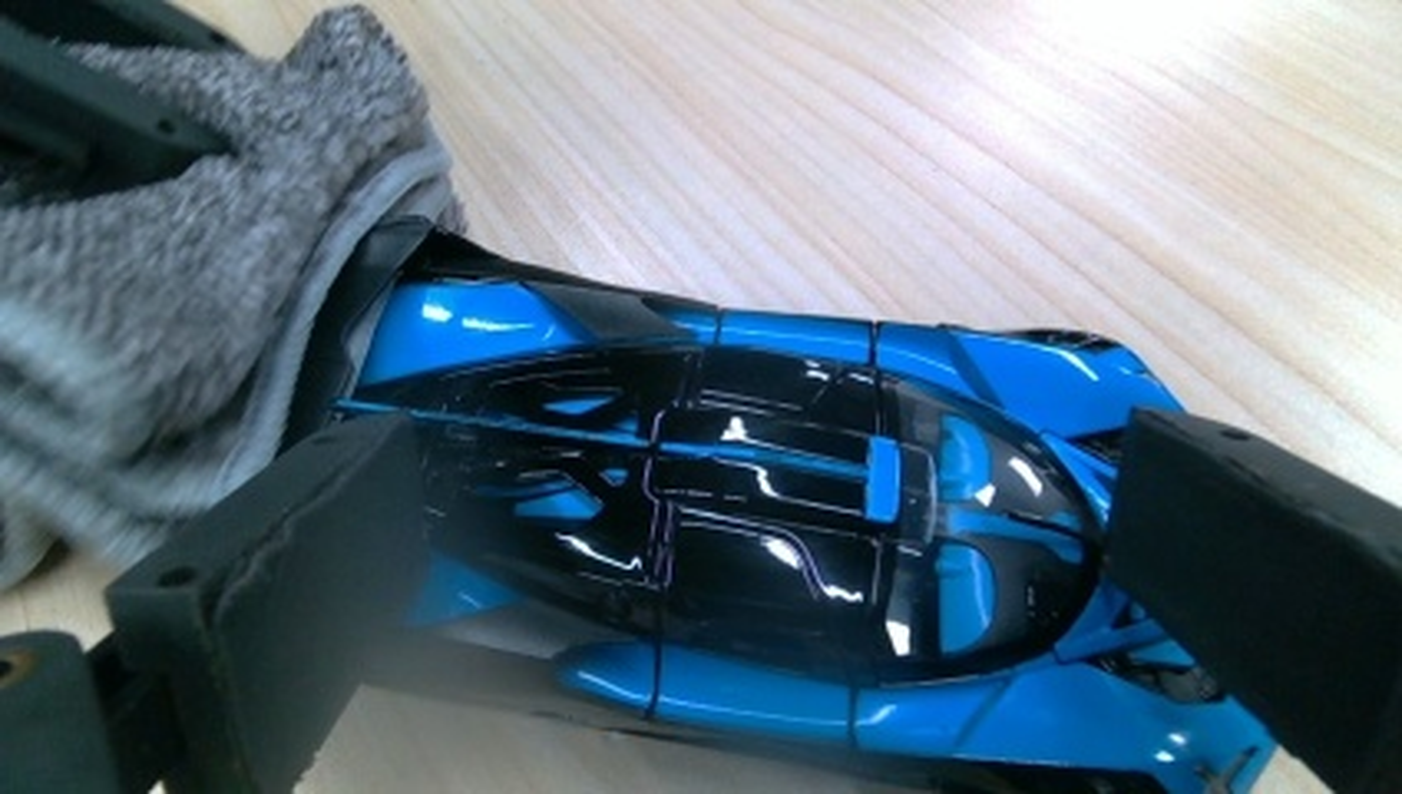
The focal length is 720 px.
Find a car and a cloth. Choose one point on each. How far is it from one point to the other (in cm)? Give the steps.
Car: pixel (765, 504), depth ~ 9.0 cm
Cloth: pixel (166, 276), depth ~ 9.7 cm
Gap in the image plane ~ 8.6 cm
Depth gap = 9.7 - 9.0 = 0.7 cm
Distance = sqrt(gap in the image plane**2 + depth gap**2) = sqrt(8.6**2 + 0.7**2) = 8.6 cm
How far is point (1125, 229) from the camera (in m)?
0.153
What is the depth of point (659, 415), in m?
0.096
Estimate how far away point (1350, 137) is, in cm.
16.4
